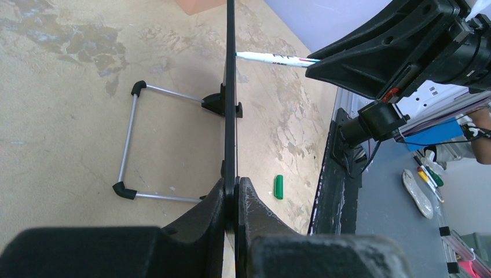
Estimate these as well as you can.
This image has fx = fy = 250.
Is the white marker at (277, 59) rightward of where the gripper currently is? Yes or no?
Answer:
yes
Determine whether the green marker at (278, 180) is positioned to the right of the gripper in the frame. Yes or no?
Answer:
yes
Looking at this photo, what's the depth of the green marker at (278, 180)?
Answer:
In this image, the depth of the green marker at (278, 180) is roughly 42.3 cm.
